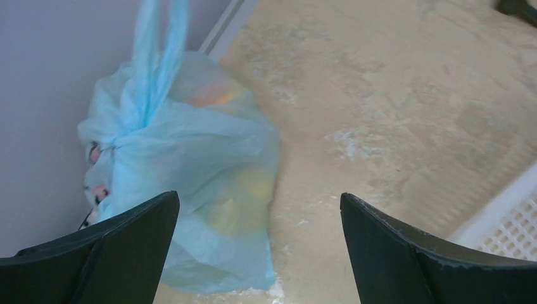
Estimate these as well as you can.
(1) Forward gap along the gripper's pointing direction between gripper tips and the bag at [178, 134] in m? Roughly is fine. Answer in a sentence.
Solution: For the fingertips to be even with the bag, the arm must advance 0.09 m.
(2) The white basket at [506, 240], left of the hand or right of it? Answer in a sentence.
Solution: Relative to the gripper, the white basket is on the right.
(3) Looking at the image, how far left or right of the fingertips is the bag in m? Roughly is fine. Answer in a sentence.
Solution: Measured left/right from the fingertips, the bag sits 0.07 m left.
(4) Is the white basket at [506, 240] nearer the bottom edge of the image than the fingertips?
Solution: Yes.
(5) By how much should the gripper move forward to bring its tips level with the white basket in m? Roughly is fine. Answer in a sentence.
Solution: In the gripper's forward direction, the gap from the tips to the white basket measures 0.05 m.
